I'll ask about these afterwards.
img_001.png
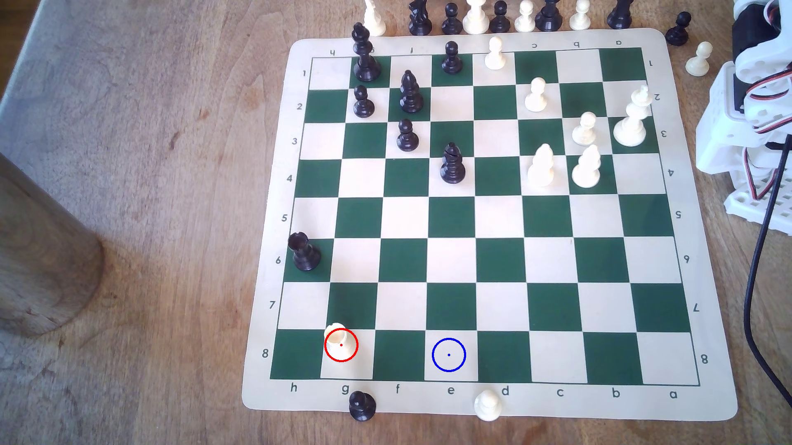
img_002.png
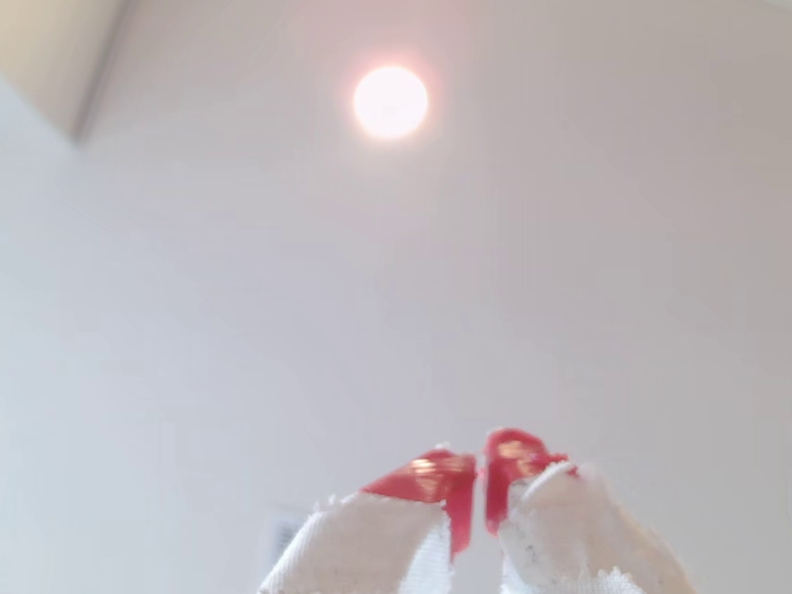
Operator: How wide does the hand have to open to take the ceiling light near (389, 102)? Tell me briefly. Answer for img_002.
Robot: About 68mm.
